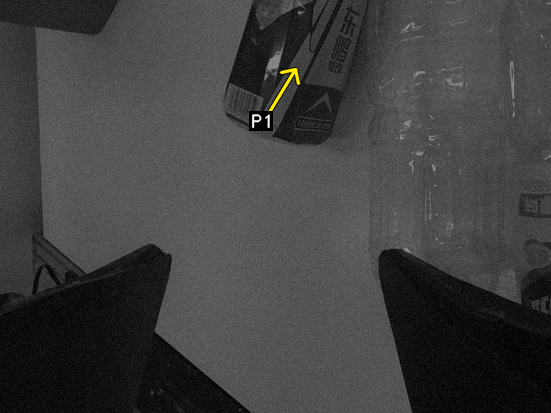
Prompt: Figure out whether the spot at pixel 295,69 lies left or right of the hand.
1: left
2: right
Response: 2

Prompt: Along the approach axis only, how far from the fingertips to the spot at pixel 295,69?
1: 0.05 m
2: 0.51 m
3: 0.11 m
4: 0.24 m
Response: 3

